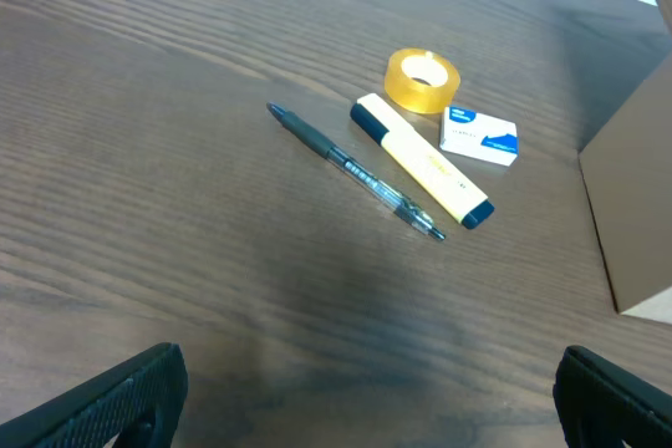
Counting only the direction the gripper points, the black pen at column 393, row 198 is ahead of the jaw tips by 16 centimeters.
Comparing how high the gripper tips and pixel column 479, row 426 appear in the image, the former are higher.
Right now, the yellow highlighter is 18 centimeters from the gripper tips.
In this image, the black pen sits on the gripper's right.
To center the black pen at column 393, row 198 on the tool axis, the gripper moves 2 centimeters to the right and 2 centimeters down.
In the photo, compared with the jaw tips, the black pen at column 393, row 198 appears higher.
